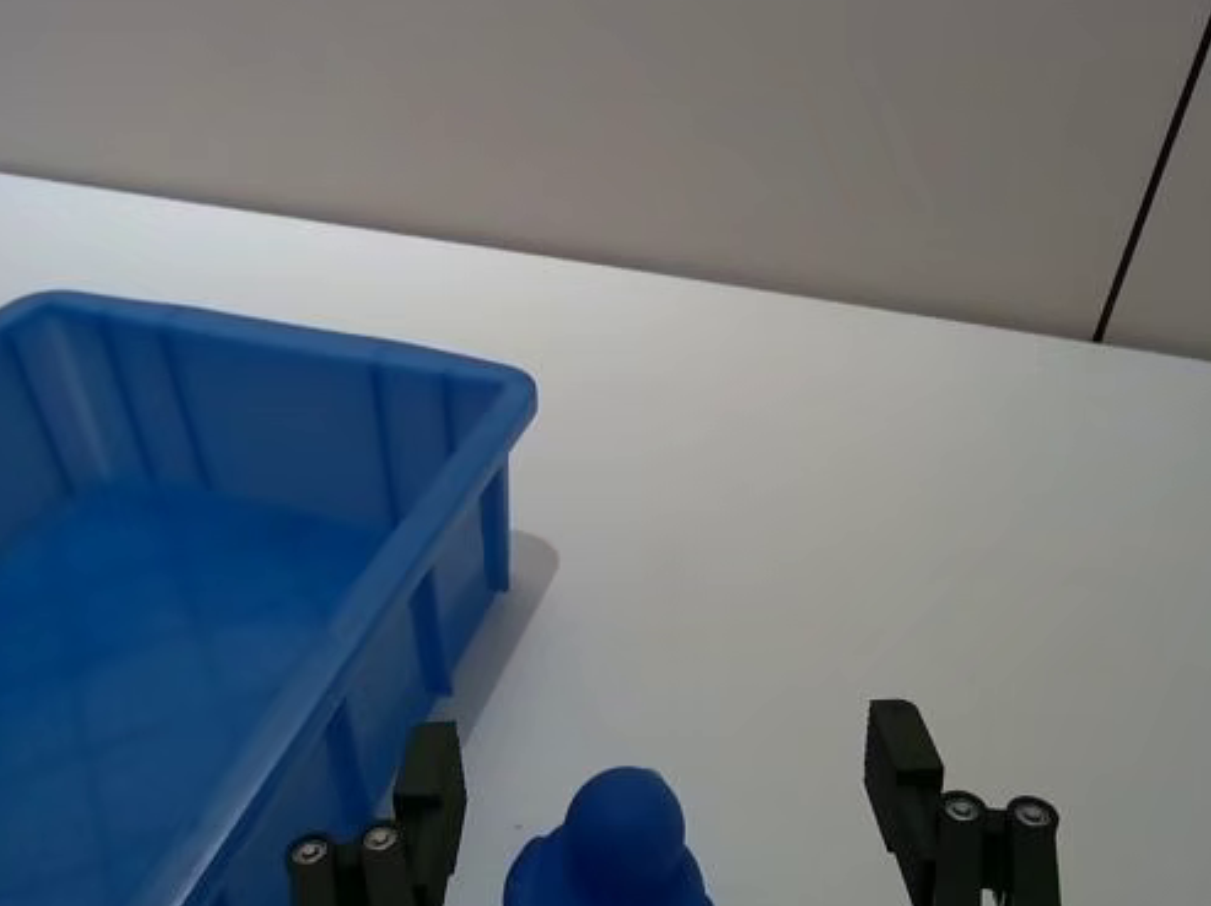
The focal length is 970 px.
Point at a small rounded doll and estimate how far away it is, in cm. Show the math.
Location: (610, 845)
Edge pixels: (507, 877), (689, 847)
Apparent span = √((689 - 507)² + (877 - 847)²) = 184 px
True span ≈ 4.2 cm
Depth = focal length · true span / apparent span = 970 · 4.2 / 184 = 22.1 cm
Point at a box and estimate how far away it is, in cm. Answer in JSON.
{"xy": [276, 347], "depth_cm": 30.0}
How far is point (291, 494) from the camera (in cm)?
33.6
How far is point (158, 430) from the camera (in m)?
0.334
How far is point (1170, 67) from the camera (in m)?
0.411
